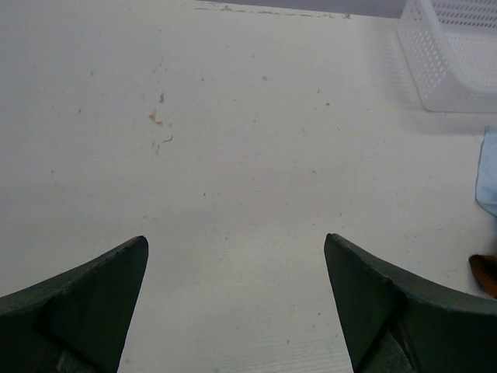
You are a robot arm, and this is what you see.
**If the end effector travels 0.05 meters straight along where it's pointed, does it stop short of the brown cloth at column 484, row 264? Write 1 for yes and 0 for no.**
1

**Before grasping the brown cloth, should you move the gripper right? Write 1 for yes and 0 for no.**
1

